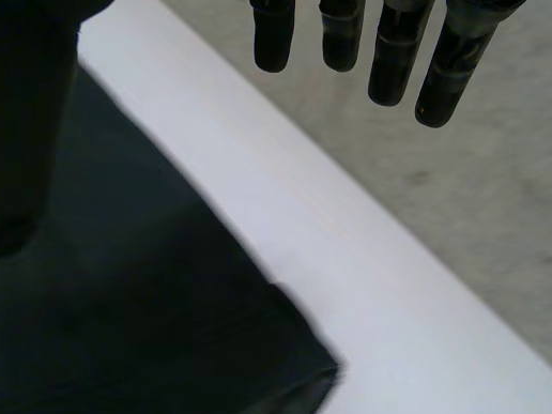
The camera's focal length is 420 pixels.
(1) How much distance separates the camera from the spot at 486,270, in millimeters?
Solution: 618 mm
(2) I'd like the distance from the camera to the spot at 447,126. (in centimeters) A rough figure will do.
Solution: 61 cm
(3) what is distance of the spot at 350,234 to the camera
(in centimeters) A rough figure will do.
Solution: 56 cm
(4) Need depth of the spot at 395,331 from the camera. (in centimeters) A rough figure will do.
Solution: 48 cm
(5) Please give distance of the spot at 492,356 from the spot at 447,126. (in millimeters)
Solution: 313 mm
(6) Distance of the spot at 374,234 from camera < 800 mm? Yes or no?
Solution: yes
